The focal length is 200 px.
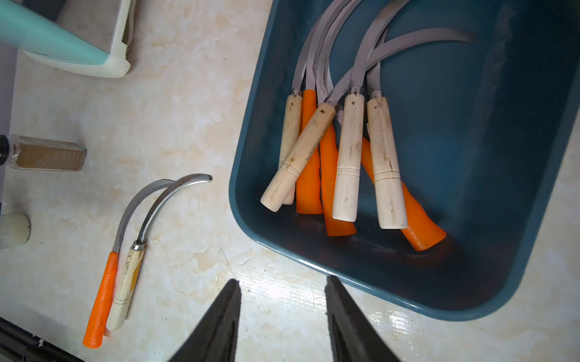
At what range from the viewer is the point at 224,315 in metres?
0.075

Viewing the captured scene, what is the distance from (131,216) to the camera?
13.82 inches

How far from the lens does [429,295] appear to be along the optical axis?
0.573 ft

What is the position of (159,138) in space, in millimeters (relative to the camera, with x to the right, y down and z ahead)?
(-207, -58, 341)

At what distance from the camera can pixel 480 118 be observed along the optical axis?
8.34 inches

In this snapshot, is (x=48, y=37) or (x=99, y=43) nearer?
(x=48, y=37)

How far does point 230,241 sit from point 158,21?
0.373 m

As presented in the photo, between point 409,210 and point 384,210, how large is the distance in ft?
0.123

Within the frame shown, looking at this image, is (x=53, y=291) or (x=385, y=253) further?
(x=53, y=291)

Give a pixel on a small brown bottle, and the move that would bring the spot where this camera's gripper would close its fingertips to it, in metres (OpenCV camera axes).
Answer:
(47, 153), offset (-0.394, -0.085, 0.243)

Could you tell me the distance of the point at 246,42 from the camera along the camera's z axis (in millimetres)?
302

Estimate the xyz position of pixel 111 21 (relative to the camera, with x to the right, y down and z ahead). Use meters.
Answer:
(-0.268, -0.224, 0.316)

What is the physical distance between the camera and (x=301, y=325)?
0.262 metres

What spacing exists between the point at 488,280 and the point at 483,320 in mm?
96

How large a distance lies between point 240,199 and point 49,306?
0.503 meters

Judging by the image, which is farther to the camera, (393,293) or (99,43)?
(99,43)

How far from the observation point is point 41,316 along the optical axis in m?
0.406

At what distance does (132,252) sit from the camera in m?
0.322
